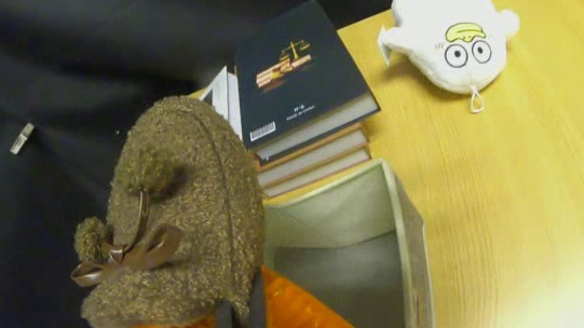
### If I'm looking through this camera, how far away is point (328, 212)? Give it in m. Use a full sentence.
Point (328, 212) is at a depth of 0.309 m.

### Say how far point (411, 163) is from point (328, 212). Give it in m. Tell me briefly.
Straight-line distance, point (411, 163) to point (328, 212): 0.180 m.

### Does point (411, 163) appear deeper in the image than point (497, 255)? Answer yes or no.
yes

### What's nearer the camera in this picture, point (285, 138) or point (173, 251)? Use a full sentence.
Comparing how far point (285, 138) and point (173, 251) are from the camera, the nearer is point (173, 251).

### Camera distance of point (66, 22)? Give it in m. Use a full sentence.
The estimated depth of point (66, 22) from the camera is 0.621 m.

